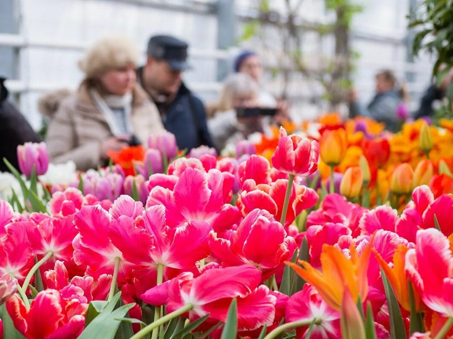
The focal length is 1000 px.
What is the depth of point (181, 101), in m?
4.442
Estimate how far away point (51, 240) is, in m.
1.326
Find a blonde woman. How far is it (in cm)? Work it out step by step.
Position in the image: (103, 107)
Endpoints: (75, 164), (134, 46)
Size in the image = √((134 − 75)² + (164 − 46)²) = 132 px
Actual size ≈ 51.9 cm
Distance from the camera = focal length × actual size ÷ size in the image = 1000 × 51.9 ÷ 132 = 393.2 cm
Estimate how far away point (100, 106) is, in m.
3.939
